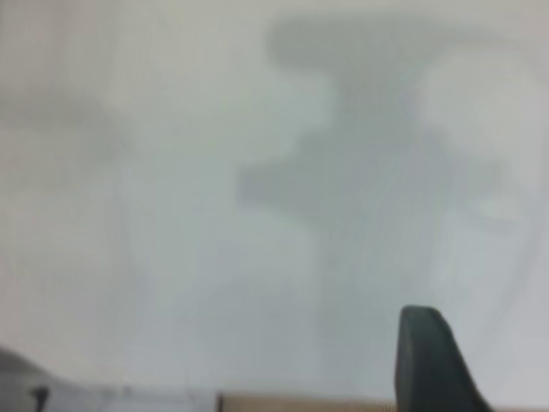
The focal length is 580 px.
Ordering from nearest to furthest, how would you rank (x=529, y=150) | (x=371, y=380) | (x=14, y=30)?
1. (x=14, y=30)
2. (x=529, y=150)
3. (x=371, y=380)

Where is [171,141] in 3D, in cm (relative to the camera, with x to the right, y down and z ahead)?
(-6.2, -3.8, 34.4)

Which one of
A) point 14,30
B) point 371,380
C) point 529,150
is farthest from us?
point 371,380

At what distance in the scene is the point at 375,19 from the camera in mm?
335

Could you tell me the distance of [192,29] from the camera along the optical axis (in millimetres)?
331

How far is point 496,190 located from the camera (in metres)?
0.36

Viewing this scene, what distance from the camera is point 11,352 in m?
0.37

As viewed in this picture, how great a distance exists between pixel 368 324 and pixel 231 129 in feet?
0.51

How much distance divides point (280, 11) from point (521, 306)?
24.3 centimetres

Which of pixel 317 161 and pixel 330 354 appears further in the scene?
pixel 330 354

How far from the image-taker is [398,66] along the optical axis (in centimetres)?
34.2

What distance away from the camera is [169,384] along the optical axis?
379mm

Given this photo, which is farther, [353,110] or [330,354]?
[330,354]

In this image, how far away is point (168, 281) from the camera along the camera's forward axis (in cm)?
36.3

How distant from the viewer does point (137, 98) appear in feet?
1.11

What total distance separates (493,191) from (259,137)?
150 mm

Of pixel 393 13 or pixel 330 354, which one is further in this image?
pixel 330 354

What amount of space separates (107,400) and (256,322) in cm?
11.0

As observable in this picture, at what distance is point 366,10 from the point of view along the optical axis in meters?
0.33

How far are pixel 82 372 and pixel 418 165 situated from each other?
0.25m

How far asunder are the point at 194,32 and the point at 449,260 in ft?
0.69

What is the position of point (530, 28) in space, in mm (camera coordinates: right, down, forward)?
(150, -104, 341)

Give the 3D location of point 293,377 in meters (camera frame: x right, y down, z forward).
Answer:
(0.013, 0.114, 0.383)
